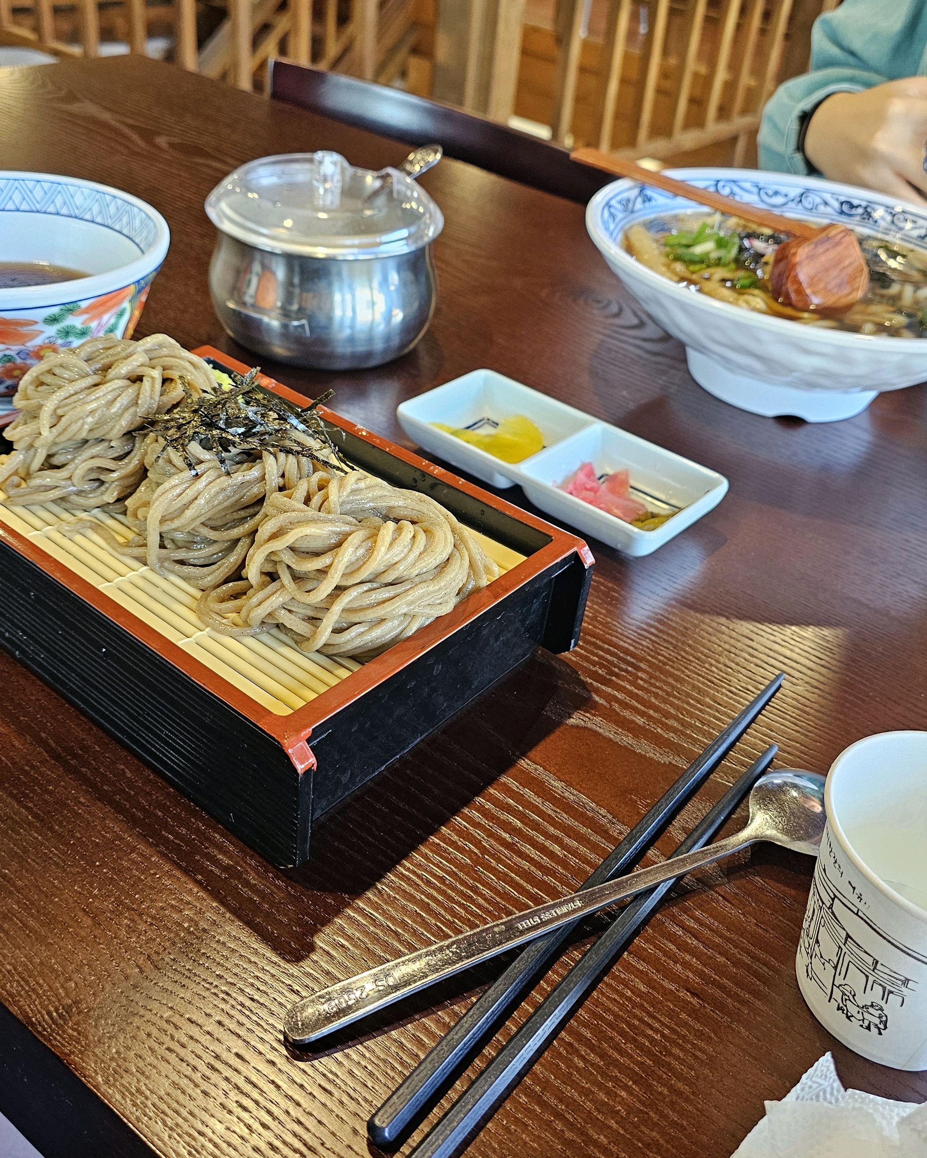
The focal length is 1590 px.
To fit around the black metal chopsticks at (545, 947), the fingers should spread 0.3in.
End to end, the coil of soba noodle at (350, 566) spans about 3.7in.
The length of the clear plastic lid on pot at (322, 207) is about 4.2in.
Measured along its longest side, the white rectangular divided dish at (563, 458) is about 5.5in.
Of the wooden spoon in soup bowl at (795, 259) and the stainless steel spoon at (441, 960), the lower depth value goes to the stainless steel spoon.
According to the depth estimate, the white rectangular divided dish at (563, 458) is 27.0in from the camera.
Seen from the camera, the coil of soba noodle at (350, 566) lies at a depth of 20.9in.
